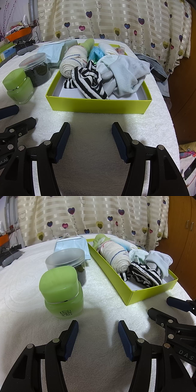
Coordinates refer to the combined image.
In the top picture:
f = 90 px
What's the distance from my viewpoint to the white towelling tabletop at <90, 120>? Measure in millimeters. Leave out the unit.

130

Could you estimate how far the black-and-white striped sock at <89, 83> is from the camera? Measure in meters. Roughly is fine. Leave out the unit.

0.11

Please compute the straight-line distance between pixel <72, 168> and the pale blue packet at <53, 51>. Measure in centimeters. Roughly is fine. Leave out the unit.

25

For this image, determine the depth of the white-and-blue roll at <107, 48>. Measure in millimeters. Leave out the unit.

202

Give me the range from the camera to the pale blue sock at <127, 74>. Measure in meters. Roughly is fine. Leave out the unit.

0.12

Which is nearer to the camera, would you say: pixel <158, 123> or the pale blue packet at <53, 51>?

pixel <158, 123>

